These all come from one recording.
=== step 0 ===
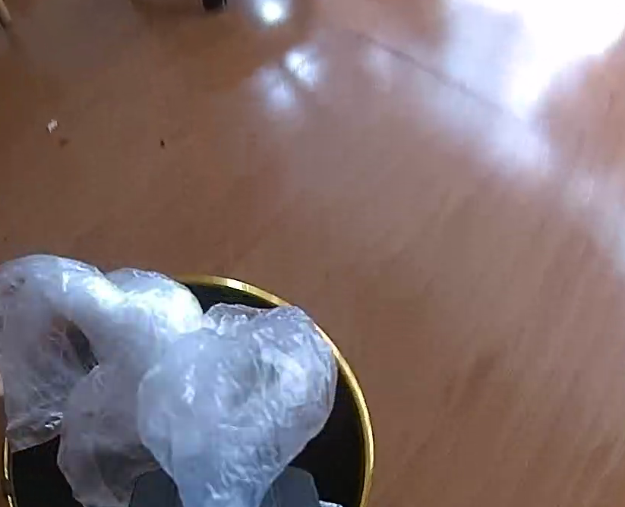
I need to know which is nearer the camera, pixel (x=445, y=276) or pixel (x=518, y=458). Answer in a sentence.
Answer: Pixel (x=518, y=458) is the nearer one.
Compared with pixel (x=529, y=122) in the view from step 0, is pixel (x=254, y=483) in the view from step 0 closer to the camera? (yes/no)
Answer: Yes.
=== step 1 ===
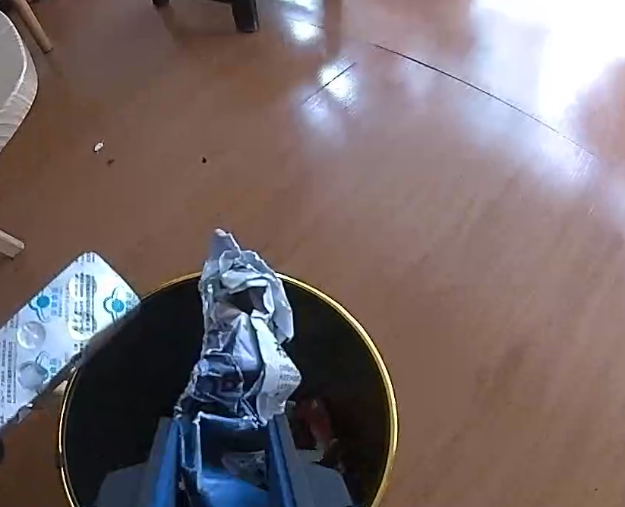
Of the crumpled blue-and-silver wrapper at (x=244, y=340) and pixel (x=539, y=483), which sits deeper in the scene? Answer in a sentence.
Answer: My answer is pixel (x=539, y=483).
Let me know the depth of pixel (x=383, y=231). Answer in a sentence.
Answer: It's about 69.5 centimetres away.
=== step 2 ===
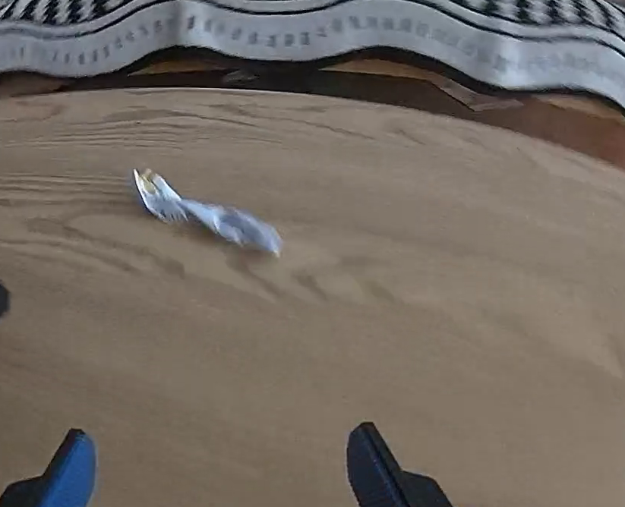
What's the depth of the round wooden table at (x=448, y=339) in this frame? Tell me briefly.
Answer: Depth: 21.4 centimetres.
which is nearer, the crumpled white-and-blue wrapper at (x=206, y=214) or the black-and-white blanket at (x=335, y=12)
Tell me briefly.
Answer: The crumpled white-and-blue wrapper.
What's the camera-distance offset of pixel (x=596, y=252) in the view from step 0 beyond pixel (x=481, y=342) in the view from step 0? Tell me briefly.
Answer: Estimated 9.4 centimetres.
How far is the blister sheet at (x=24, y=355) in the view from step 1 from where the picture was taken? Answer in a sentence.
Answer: The blister sheet at (x=24, y=355) in the view from step 1 sits about 15.2 centimetres away.
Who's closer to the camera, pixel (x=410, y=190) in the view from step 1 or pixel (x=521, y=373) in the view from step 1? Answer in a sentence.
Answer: I'd say pixel (x=521, y=373) in the view from step 1.
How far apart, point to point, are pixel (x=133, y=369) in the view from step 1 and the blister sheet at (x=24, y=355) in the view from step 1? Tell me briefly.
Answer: Best guess: 25.2 centimetres.
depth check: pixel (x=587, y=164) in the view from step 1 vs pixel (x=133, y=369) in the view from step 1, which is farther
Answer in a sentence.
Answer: It would be pixel (x=587, y=164) in the view from step 1.
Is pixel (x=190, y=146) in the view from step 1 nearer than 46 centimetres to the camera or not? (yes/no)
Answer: No.
